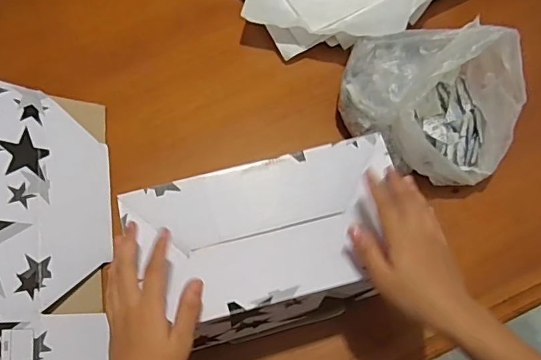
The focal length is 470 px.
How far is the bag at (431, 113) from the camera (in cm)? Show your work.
Edges: (337, 101), (526, 101)
Real size ~ 21.6 cm
Size in pixels = 526 - 337 = 189 px
Depth = focal length * real size / size in pixels = 470 * 21.6 / 189 = 53.7 cm
